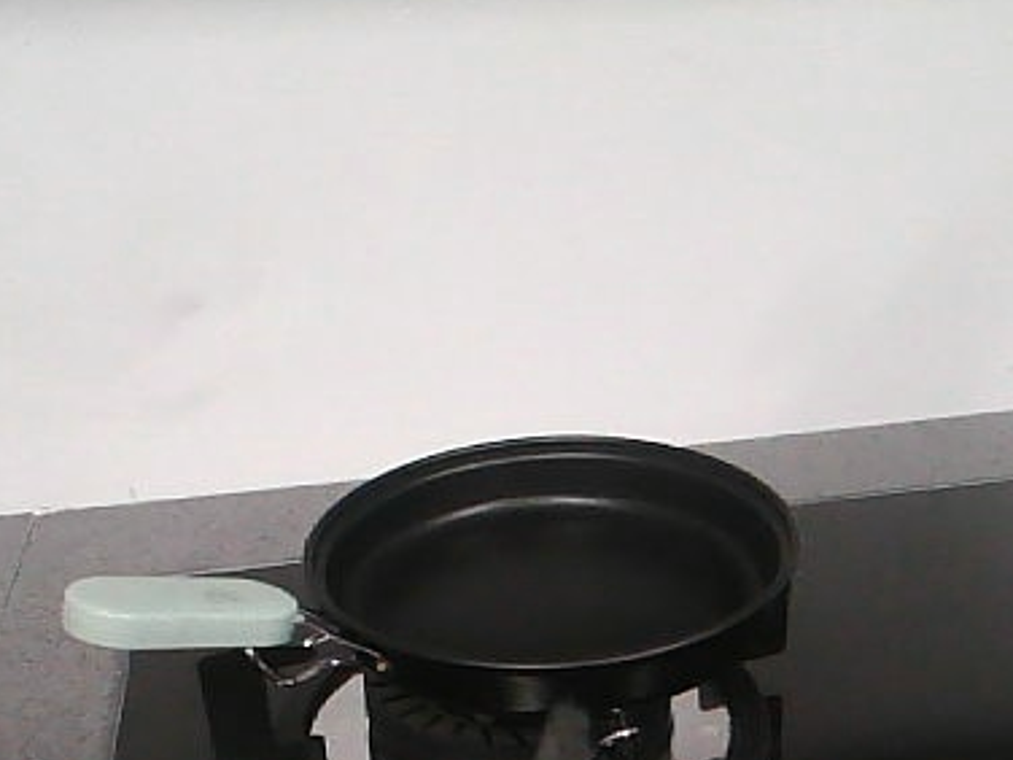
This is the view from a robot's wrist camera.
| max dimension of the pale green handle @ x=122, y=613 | 0.065 m |
